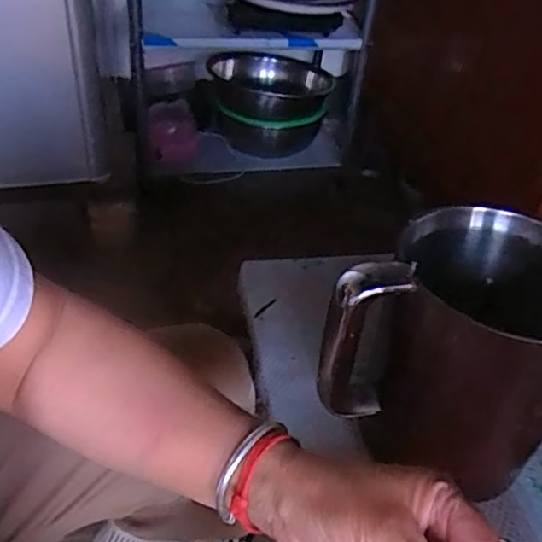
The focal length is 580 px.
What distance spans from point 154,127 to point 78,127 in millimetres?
363

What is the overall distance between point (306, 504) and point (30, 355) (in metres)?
0.20

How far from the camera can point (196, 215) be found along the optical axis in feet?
4.99

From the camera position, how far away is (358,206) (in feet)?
5.42

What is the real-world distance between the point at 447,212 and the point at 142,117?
1.17 m

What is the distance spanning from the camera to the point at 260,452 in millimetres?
331

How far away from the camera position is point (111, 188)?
1.45 metres

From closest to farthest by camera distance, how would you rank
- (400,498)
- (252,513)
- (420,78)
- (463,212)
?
1. (400,498)
2. (252,513)
3. (463,212)
4. (420,78)

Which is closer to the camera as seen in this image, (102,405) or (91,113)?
(102,405)

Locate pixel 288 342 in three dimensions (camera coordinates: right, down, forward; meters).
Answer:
(0.020, 0.082, 0.676)

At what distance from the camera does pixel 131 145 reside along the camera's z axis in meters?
1.56

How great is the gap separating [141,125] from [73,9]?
0.49 metres

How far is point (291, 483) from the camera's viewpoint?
0.32 meters

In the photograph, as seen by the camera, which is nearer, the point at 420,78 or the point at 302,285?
the point at 302,285

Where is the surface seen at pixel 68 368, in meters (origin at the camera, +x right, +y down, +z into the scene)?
(-0.130, 0.062, 0.370)

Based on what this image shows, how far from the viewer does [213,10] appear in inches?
60.98

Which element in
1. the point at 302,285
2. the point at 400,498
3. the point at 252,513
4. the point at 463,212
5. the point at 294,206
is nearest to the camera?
the point at 400,498

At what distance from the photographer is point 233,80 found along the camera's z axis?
1614mm

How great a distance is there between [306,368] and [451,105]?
4.945 ft

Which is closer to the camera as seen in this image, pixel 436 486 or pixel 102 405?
pixel 436 486

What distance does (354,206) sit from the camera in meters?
1.67

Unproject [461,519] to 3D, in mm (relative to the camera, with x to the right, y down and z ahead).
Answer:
(92, 121, 293)

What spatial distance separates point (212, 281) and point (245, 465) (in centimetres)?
110.3
